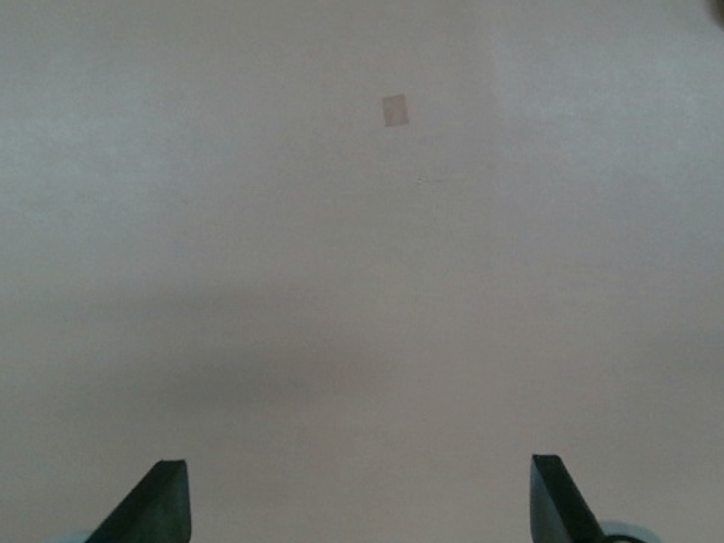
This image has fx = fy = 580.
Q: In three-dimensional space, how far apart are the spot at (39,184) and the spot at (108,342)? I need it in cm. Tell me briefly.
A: Straight line: 18.1 cm.
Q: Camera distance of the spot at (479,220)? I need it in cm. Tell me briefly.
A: Roughly 57.9 cm.
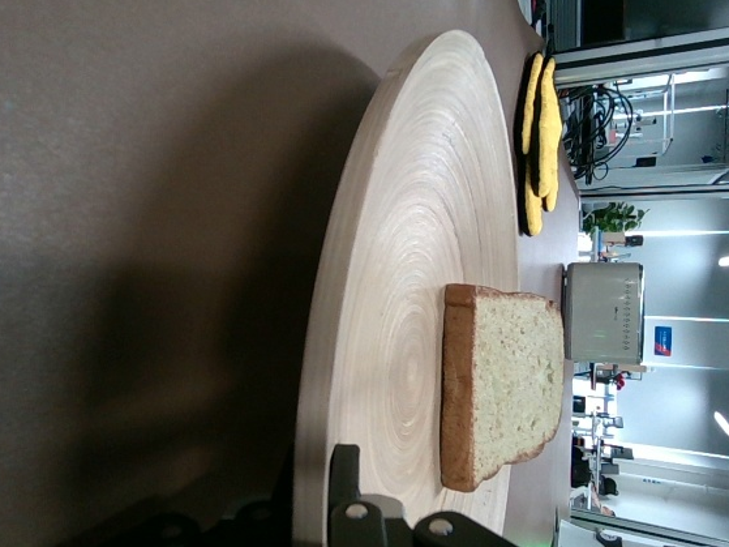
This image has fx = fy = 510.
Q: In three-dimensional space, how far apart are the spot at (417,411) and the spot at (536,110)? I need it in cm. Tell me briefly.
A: Straight line: 48.5 cm.
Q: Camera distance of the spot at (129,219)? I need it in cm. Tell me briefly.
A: Roughly 11.4 cm.
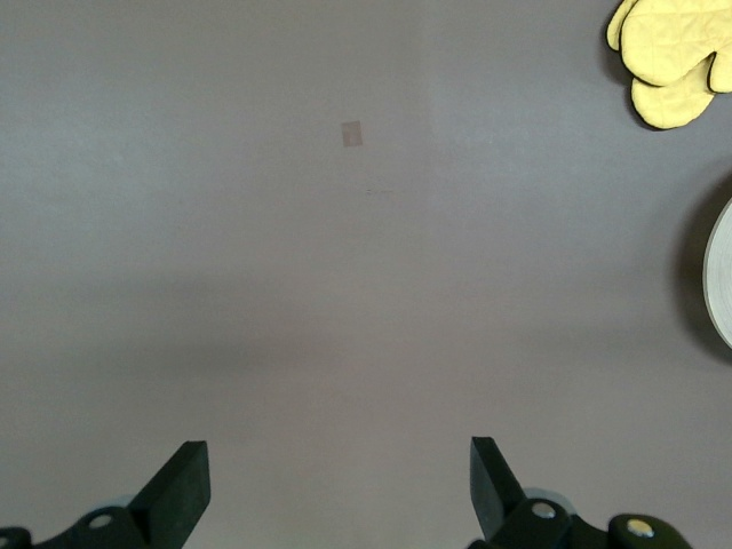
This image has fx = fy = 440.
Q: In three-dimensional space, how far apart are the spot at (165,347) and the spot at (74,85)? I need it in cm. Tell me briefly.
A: Straight line: 34.6 cm.
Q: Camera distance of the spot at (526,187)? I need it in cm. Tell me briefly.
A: Roughly 56.8 cm.
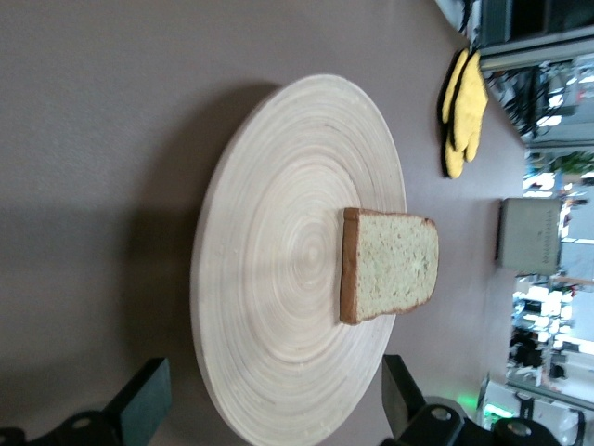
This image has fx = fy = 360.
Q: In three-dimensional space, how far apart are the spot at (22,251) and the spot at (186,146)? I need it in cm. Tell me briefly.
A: Straight line: 10.6 cm.
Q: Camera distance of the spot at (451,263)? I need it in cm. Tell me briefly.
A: Roughly 76.4 cm.
